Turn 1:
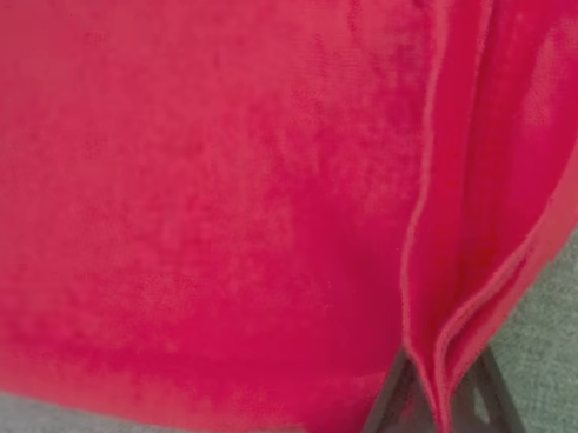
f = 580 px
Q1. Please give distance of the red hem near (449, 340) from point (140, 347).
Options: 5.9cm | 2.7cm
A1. 5.9cm

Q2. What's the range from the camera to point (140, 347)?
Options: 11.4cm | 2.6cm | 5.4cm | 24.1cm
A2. 11.4cm

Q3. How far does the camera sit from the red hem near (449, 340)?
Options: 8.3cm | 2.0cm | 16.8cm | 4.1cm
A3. 8.3cm

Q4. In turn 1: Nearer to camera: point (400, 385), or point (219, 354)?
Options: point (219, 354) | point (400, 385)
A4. point (400, 385)

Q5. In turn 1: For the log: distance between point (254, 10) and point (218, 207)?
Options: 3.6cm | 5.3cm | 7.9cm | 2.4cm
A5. 3.6cm

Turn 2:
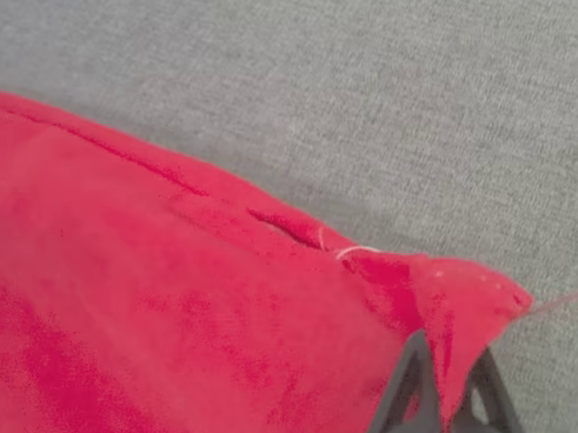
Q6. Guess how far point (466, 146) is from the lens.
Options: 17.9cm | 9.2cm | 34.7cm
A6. 17.9cm

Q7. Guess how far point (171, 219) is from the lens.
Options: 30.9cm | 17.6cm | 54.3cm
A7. 17.6cm

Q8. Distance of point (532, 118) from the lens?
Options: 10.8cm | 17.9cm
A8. 17.9cm

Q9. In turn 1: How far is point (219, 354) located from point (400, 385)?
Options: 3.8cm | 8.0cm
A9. 3.8cm

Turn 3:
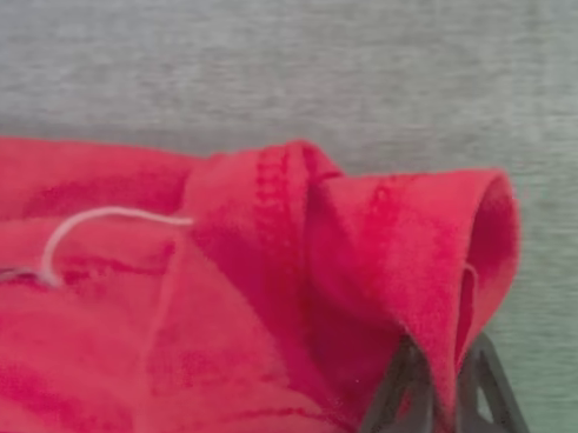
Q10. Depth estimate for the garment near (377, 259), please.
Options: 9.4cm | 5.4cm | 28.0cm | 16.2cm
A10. 9.4cm

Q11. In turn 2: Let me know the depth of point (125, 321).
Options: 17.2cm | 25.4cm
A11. 17.2cm

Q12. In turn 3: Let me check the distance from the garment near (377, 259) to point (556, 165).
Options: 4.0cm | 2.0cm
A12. 4.0cm

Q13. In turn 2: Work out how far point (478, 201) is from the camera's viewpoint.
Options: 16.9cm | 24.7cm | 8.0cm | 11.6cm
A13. 16.9cm

